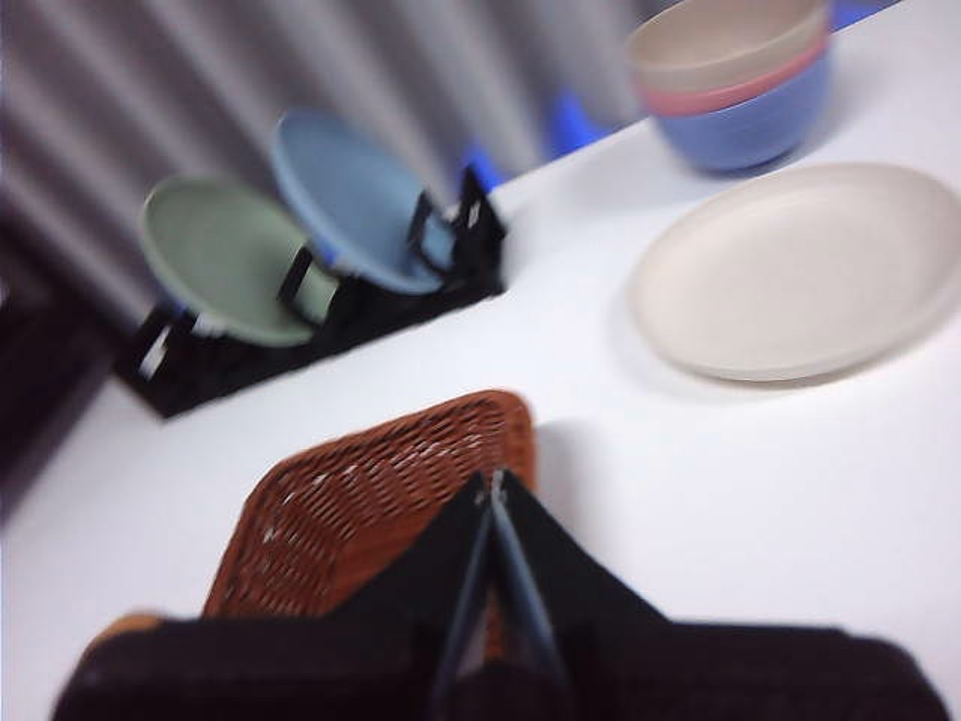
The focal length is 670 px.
[request] Please report the left/right offset of the white plate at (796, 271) from the gripper.
[reply] Roughly 19.7 cm right for the white plate.
[request] from the fingertips, is the basket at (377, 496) under 50 cm away
Return a boolean.
[reply] true
[request] Still short of the white plate after the jaws advance 48 cm straight ahead? Return a boolean.
[reply] false
